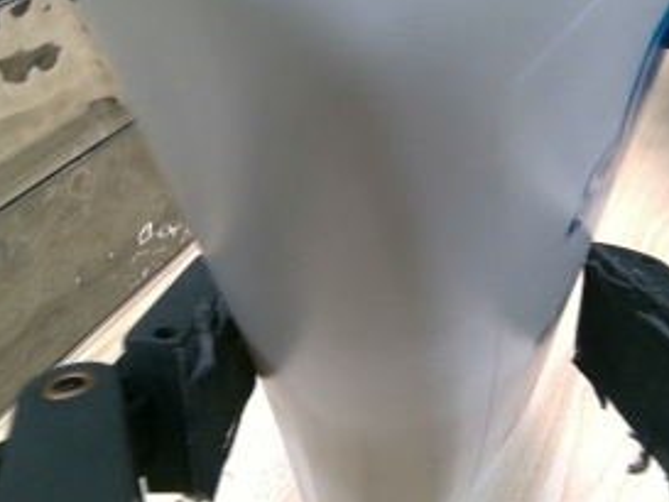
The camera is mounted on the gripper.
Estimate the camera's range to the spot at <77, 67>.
~34.2 cm
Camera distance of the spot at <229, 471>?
~20.0 cm
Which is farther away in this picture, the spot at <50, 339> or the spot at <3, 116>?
the spot at <3, 116>
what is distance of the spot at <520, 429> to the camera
~19.8 cm
